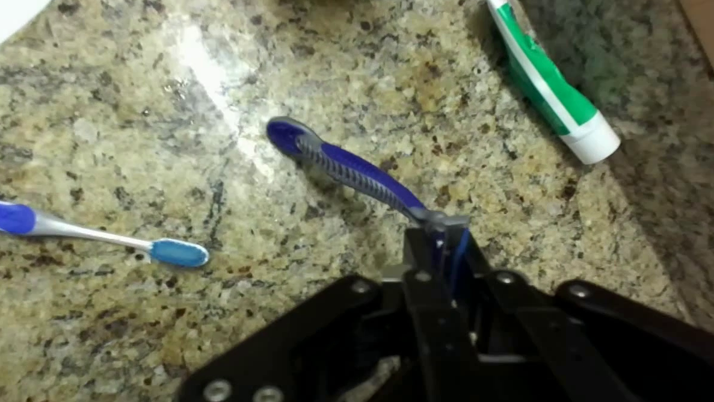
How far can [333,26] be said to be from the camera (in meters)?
0.250

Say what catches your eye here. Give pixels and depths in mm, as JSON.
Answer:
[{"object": "green tube", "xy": [547, 75], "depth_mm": 261}]

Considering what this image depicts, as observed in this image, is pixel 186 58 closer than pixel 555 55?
Yes

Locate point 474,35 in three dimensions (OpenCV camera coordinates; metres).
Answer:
(0.074, -0.103, 0.277)

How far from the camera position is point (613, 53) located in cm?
24.9

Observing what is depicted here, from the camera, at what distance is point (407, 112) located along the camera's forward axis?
261 mm

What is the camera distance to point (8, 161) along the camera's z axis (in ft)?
0.669

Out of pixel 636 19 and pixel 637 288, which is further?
pixel 637 288

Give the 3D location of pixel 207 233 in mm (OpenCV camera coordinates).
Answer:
(-76, 16, 226)

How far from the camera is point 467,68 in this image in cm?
27.4

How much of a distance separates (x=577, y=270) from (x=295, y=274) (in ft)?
0.605

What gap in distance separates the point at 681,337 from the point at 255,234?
0.184m

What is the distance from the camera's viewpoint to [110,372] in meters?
0.211

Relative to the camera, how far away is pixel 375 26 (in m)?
0.258

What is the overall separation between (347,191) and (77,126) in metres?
0.135

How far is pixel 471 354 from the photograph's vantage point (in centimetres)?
8.7

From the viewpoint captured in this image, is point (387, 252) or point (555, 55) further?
point (555, 55)

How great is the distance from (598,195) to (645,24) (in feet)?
0.364
